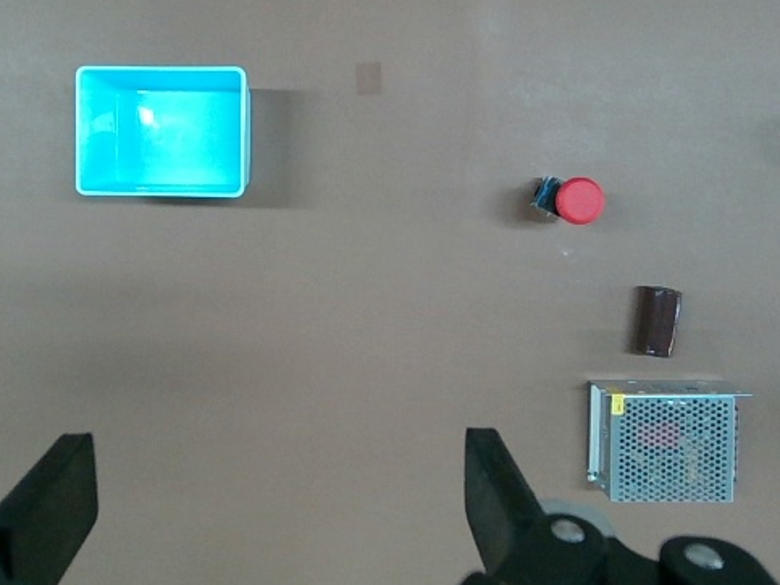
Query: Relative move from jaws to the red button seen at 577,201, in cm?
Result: 21.6 centimeters to the right, then 3.8 centimeters up, then 34.8 centimeters forward
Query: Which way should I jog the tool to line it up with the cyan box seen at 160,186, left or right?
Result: left
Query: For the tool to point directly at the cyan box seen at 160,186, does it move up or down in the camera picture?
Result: up
